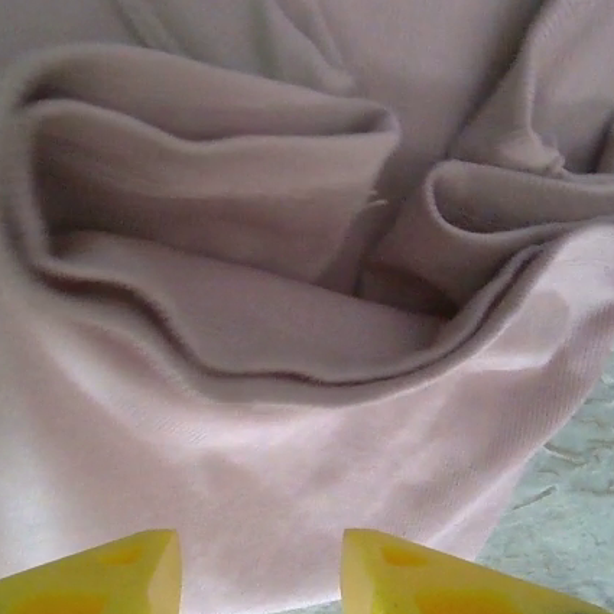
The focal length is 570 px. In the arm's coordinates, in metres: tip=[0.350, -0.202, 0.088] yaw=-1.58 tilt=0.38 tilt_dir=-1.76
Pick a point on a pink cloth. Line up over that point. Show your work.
Pink cloth: at (276, 270)
Spot straight below the gripper: (182, 399)
Gap right in the picture ≈ 0.030 m
Gap up in the picture ≈ 0.023 m
Picture right, in the arm's axes = (cos(yaw), sin(yaw)) = (cos(-1.58), sin(-1.58)) = (-0.009, -1.000)
Picture up, in the arm's axes = (-sin(yaw), cos(yaw)) = (1.000, -0.009)
Move = gap right × picture right + gap up × picture up = 0.030 × (-0.009, -1.000) + 0.023 × (1.000, -0.009) = (0.023, -0.030) m
New position = tip + move = (0.350, -0.202) + (0.023, -0.030) = (0.373, -0.232) m
Distance to move = √(0.023² + (-0.030)²) = 0.038 m
Lined up to begin with (within 0.02 m)? 0.038 ≥ 0.02, so no
